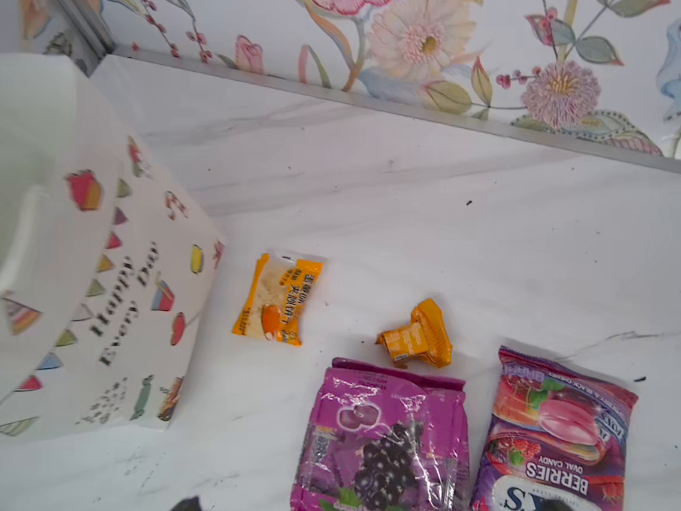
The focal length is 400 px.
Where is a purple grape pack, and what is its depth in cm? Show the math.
Location: (383, 465)
Edges: (302, 452), (467, 485)
Apparent span = √((467 − 302)² + (485 − 452)²) = 168 px
Actual span ≈ 14.5 cm
Distance from the camera = focal length × actual span ÷ apparent span = 400 × 14.5 ÷ 168 = 34.5 cm
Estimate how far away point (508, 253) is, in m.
0.473
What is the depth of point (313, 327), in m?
0.456
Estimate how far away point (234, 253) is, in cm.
50.0
